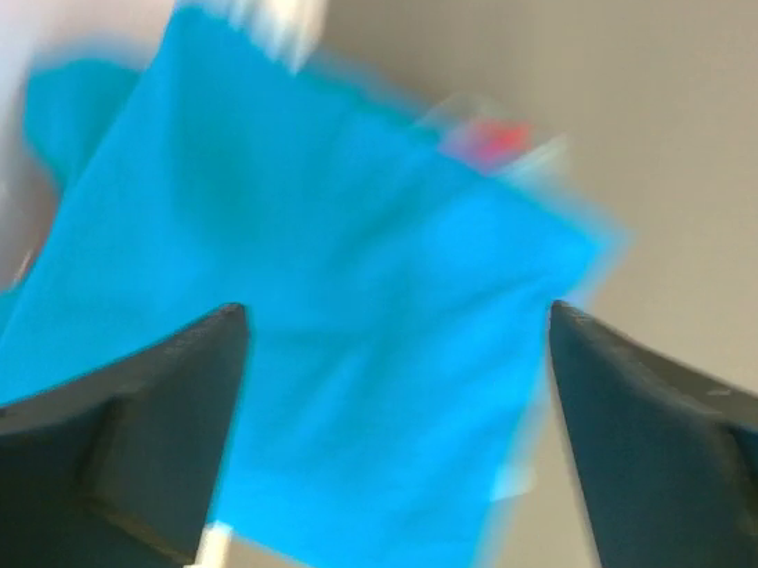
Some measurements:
Query: am I lined up on the teal shirt at pixel x=316, y=288 to within 5 centimeters
Result: No
Query: what's the forward distance to the teal shirt at pixel x=316, y=288 from the fingertips along the approach axis
Use centimeters. Round it. Digits only.
Result: 5
